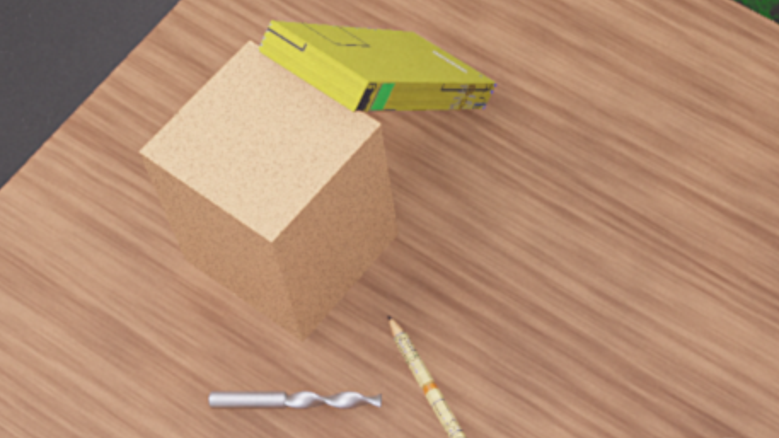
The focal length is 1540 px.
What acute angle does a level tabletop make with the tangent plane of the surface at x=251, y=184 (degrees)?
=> 0
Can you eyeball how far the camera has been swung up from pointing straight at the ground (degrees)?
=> 30
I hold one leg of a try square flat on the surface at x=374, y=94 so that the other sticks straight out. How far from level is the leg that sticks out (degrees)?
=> 0
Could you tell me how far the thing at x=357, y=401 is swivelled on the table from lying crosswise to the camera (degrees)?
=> 3
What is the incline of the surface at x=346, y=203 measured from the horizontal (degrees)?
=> 90
